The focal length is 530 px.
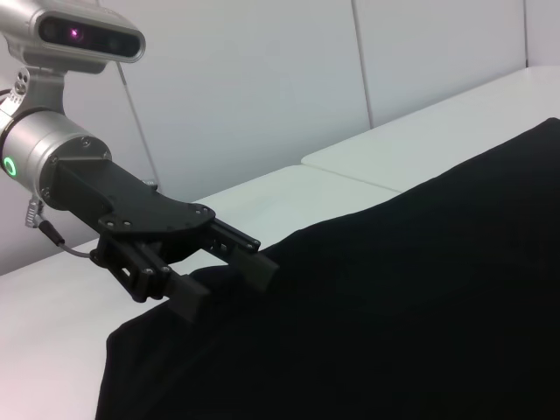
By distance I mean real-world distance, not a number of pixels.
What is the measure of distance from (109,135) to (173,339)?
39.4 centimetres

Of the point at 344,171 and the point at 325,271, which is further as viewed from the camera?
the point at 344,171

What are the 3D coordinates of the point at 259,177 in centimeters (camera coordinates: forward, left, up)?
(82.7, 4.0, 5.3)

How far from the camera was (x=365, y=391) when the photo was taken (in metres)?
0.347

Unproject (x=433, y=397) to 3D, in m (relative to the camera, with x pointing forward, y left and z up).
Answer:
(0.329, -0.091, -0.115)

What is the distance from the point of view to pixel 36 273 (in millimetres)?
660

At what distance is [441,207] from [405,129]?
34.1 centimetres

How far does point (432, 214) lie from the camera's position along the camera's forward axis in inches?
22.09

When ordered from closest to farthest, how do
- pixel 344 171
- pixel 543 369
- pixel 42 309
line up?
pixel 543 369 < pixel 42 309 < pixel 344 171

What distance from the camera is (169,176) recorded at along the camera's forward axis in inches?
31.49

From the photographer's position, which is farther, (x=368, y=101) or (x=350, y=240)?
(x=368, y=101)

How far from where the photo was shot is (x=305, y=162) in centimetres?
84.2

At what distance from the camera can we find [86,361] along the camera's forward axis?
17.73 inches

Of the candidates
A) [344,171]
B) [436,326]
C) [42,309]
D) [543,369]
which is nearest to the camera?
[543,369]

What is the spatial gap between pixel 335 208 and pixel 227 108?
278 millimetres

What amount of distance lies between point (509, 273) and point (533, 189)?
0.173m

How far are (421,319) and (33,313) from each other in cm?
39.7

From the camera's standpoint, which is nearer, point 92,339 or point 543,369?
point 543,369

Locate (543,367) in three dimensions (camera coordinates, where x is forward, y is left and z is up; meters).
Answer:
(0.332, -0.160, -0.097)

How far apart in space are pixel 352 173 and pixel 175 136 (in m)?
0.268

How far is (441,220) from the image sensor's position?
0.543 meters

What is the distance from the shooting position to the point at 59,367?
45.2 centimetres

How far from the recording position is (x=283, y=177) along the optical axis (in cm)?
79.8
